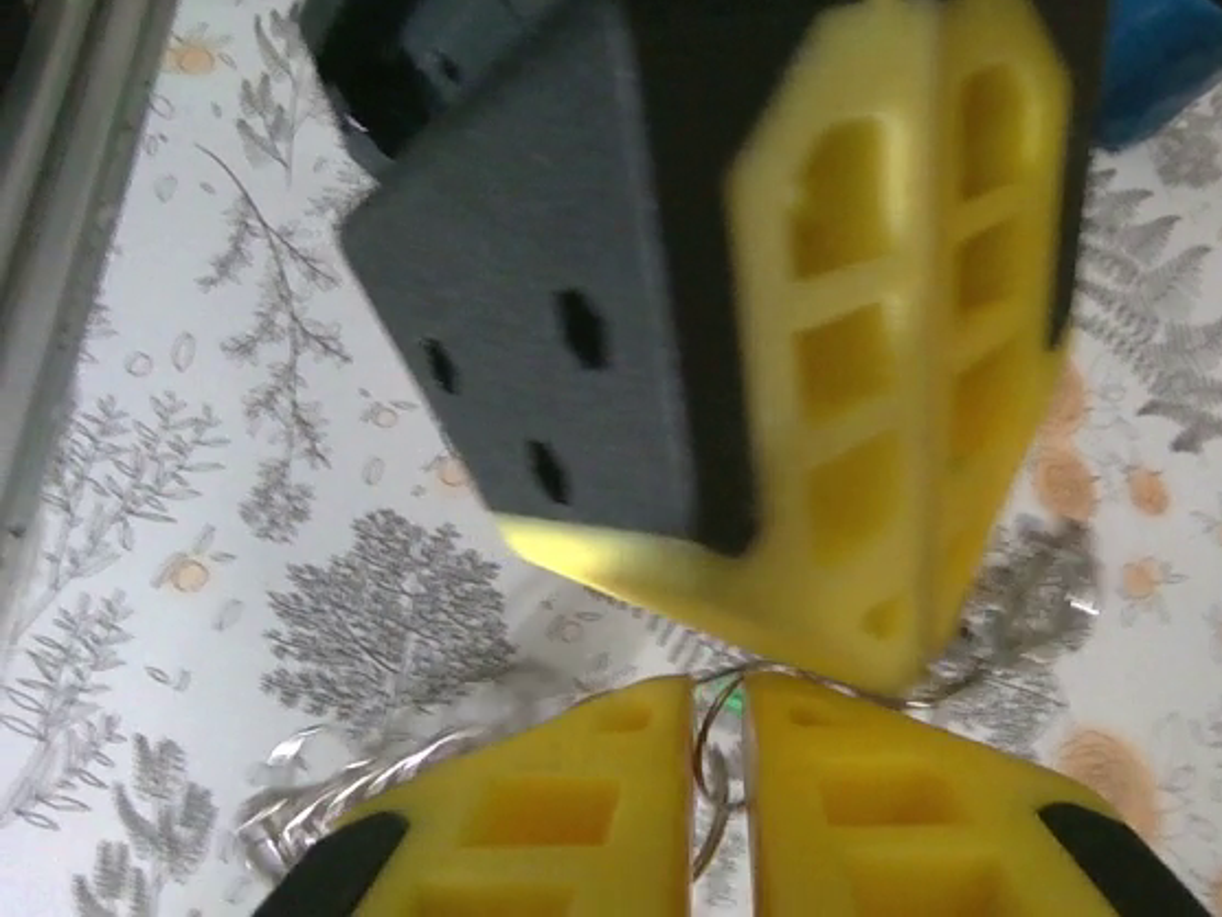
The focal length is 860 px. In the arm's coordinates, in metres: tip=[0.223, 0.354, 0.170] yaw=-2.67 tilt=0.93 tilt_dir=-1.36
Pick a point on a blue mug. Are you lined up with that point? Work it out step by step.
Blue mug: at (1168, 55)
Going straight down, the gripper lands at: (719, 716)
Offset right in the image ~ 0.232 m
Offset up in the image ~ 0.264 m
Image right, in the arm's axes = (cos(yaw), sin(yaw)) = (cos(-2.67), sin(-2.67)) = (-0.891, -0.454)
Image up, in the arm's axes = (-sin(yaw), cos(yaw)) = (0.454, -0.891)
Move = offset right * image right + offset up * image up = 0.232 * (-0.891, -0.454) + 0.264 * (0.454, -0.891) = (-0.087, -0.341) m
Target = tip + move = (0.223, 0.354) + (-0.087, -0.341) = (0.136, 0.013) m
Distance to move = sqrt((-0.087)**2 + (-0.341)**2) = 0.352 m
Lined up (within 0.02 m)? 0.352 >= 0.02, so no
